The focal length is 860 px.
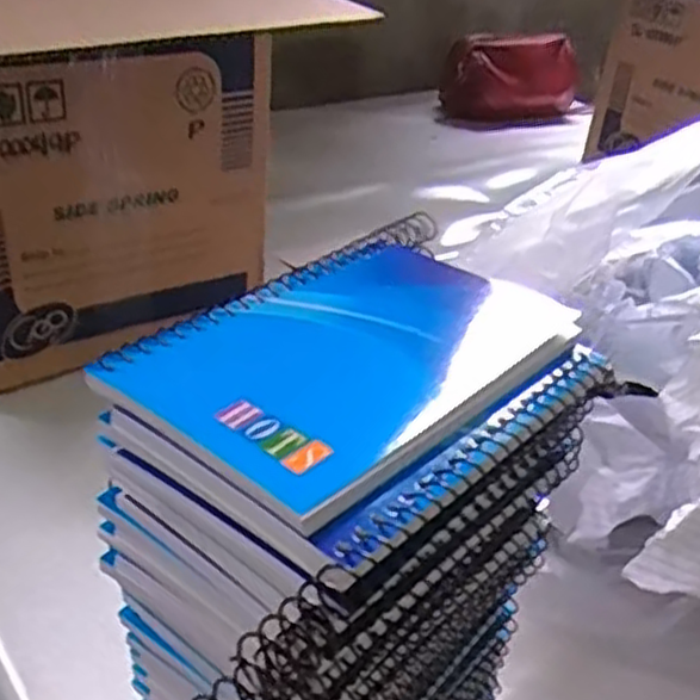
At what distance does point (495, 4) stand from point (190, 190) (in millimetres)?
1134

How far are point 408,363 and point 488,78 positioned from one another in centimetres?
114.9

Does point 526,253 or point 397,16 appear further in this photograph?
point 397,16

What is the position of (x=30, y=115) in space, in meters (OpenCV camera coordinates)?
(-0.215, -0.158, 0.575)

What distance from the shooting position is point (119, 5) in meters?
0.56

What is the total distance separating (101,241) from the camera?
0.64 meters

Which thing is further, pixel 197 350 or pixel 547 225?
pixel 547 225

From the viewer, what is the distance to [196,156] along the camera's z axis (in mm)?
657

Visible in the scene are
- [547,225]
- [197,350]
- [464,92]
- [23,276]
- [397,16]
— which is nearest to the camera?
[197,350]

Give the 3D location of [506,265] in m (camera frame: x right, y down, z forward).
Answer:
(0.099, -0.053, 0.549)

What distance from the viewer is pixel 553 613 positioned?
48.9 cm

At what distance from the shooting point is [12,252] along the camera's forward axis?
0.60 meters

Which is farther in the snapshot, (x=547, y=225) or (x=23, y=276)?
(x=23, y=276)

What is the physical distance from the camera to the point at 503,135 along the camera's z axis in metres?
1.36

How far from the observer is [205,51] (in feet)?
2.06

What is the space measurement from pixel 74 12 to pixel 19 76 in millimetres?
54

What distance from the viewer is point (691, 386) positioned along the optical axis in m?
0.47

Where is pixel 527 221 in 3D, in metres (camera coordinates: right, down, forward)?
(0.111, -0.080, 0.545)

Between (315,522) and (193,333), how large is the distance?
0.08 meters

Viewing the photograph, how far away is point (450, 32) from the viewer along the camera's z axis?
160.0 centimetres

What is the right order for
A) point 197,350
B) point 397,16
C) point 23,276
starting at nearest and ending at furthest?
point 197,350 < point 23,276 < point 397,16

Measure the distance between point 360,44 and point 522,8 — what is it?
340 mm

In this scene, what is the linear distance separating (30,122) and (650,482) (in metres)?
0.46
